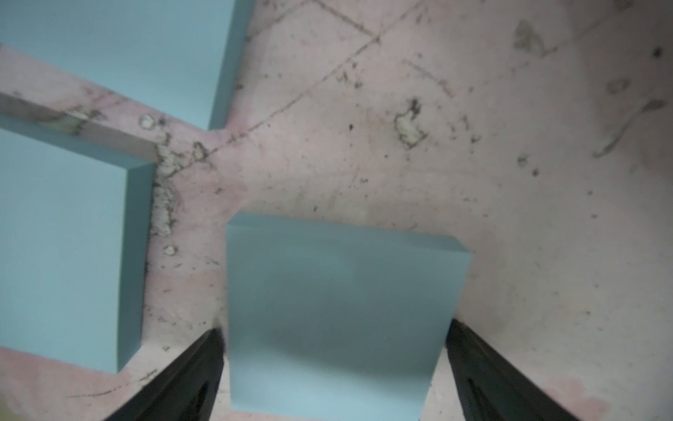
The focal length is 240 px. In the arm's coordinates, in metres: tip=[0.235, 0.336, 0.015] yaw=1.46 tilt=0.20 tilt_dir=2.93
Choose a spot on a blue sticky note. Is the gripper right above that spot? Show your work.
Blue sticky note: pixel (342, 299)
Going straight down, the gripper lands at: (334, 340)
Gap right in the image ≈ 0.002 m
Gap up in the image ≈ 0.025 m
Image right, in the arm's axes = (cos(yaw), sin(yaw)) = (cos(1.46), sin(1.46)) = (0.111, 0.994)
Image up, in the arm's axes = (-sin(yaw), cos(yaw)) = (-0.994, 0.111)
Move = gap right * image right + gap up * image up = 0.002 * (0.111, 0.994) + 0.025 * (-0.994, 0.111) = (-0.025, 0.005) m
New position = tip + move = (0.235, 0.336) + (-0.025, 0.005) = (0.210, 0.341) m
Length of the move = sqrt((-0.025)^2 + 0.005^2) = 0.025 m
Lined up (within 0.02 m)? 0.025 >= 0.02, so no
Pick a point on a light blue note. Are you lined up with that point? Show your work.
Light blue note: pixel (160, 50)
Going straight down, the gripper lands at: (334, 340)
Gap right in the image ≈ -0.044 m
Gap up in the image ≈ 0.093 m
Image right, in the arm's axes = (cos(yaw), sin(yaw)) = (cos(1.46), sin(1.46)) = (0.111, 0.994)
Image up, in the arm's axes = (-sin(yaw), cos(yaw)) = (-0.994, 0.111)
Move = gap right * image right + gap up * image up = -0.044 * (0.111, 0.994) + 0.093 * (-0.994, 0.111) = (-0.097, -0.033) m
New position = tip + move = (0.235, 0.336) + (-0.097, -0.033) = (0.138, 0.303) m
Length of the move = sqrt((-0.097)^2 + (-0.033)^2) = 0.102 m
Lined up (within 0.02 m)? 0.102 >= 0.02, so no
